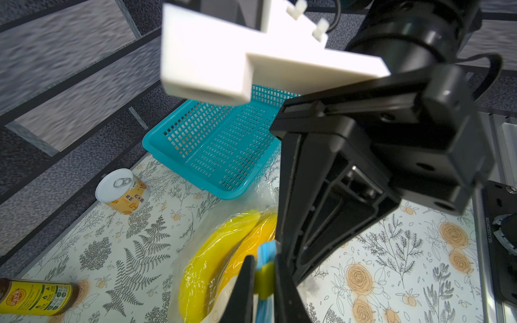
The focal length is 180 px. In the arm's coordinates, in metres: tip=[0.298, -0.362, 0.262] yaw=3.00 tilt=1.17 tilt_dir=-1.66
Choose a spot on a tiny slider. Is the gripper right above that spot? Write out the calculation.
Tiny slider: at (265, 276)
Going straight down, the gripper lands at: (261, 263)
Gap right in the image: about 0.003 m
Gap up in the image: about -0.008 m
Image right, in the arm's axes = (cos(yaw), sin(yaw)) = (cos(3.00), sin(3.00)) = (-0.990, 0.141)
Image up, in the arm's axes = (-sin(yaw), cos(yaw)) = (-0.141, -0.990)
Move = gap right * image right + gap up * image up = 0.003 * (-0.990, 0.141) + (-0.008) * (-0.141, -0.990) = (-0.002, 0.008) m
New position = tip + move = (0.298, -0.362) + (-0.002, 0.008) = (0.296, -0.354) m
Length of the move = sqrt((-0.002)^2 + 0.008^2) = 0.008 m
Lined up (within 0.02 m)? 0.008 < 0.02, so yes
